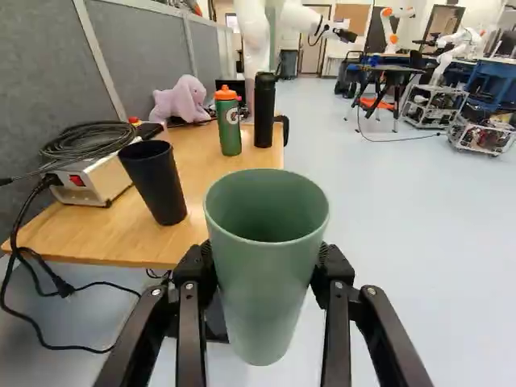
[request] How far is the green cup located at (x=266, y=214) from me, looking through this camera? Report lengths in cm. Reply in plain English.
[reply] In camera coordinates, the green cup located at (x=266, y=214) has a depth of 17 centimetres.
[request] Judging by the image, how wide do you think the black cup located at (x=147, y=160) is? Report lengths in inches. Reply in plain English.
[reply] The true width of the black cup located at (x=147, y=160) is 3 inches.
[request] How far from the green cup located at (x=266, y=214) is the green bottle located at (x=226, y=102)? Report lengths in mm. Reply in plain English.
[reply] distance from the green bottle located at (x=226, y=102) to the green cup located at (x=266, y=214) is roughly 543 millimetres
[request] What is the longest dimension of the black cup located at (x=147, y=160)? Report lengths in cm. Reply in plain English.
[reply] Judging from the image, the black cup located at (x=147, y=160) is about 18 centimetres long.
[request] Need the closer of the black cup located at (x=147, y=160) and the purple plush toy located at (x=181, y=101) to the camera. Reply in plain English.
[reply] From the camera's viewpoint, the closer of the black cup located at (x=147, y=160) and the purple plush toy located at (x=181, y=101) is the black cup.
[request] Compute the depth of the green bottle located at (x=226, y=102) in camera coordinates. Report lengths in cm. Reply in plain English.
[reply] Along the camera's viewing axis, the green bottle located at (x=226, y=102) is 59 centimetres out.
